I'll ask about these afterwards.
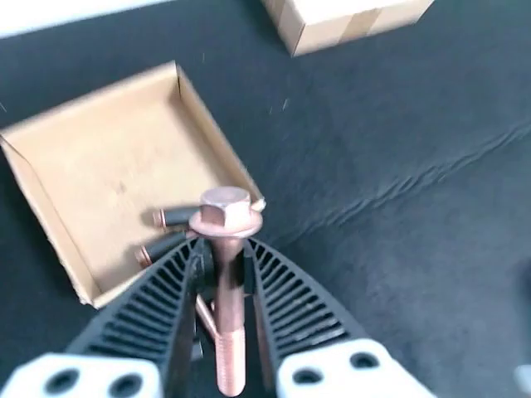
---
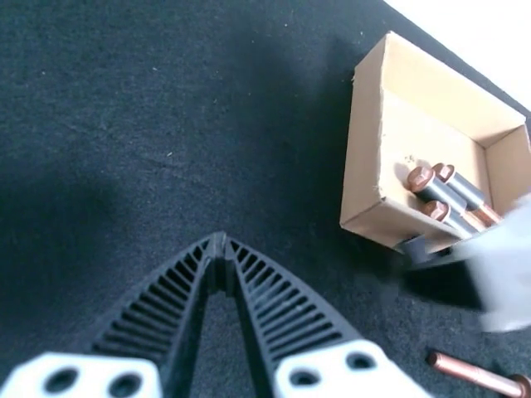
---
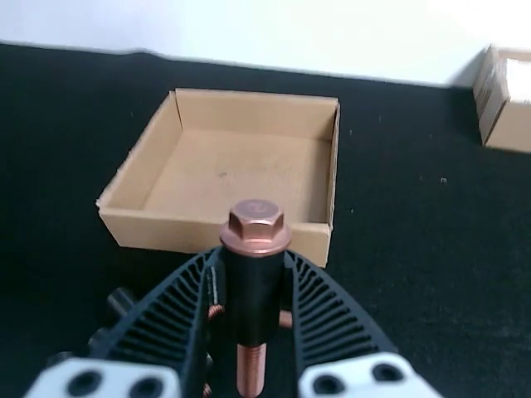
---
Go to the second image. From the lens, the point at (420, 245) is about 8.8 inches away.
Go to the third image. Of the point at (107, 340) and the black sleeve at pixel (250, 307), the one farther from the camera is the black sleeve at pixel (250, 307).
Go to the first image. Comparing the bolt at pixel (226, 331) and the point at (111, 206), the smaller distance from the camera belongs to the bolt at pixel (226, 331).
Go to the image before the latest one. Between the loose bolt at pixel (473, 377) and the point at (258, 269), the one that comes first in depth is the point at (258, 269).
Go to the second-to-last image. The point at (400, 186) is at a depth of 11.1 inches.
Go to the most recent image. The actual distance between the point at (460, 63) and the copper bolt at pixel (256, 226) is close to 15.5 inches.
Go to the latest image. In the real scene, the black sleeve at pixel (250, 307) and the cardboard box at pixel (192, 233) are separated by 5.7 inches, point to point.
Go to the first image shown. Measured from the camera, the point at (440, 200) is 15.7 inches away.
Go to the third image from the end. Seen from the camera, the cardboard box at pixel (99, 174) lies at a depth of 13.6 inches.
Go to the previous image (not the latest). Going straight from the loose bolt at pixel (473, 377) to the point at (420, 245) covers 3.2 inches.
